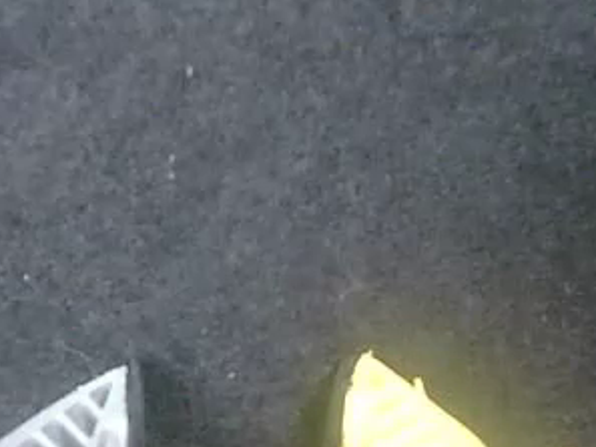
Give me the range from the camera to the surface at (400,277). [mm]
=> 125mm
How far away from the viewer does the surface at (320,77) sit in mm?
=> 118mm
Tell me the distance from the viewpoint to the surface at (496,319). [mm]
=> 129mm
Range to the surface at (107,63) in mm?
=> 113mm
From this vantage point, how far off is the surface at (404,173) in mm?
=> 122mm
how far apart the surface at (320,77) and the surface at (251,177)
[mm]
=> 15mm
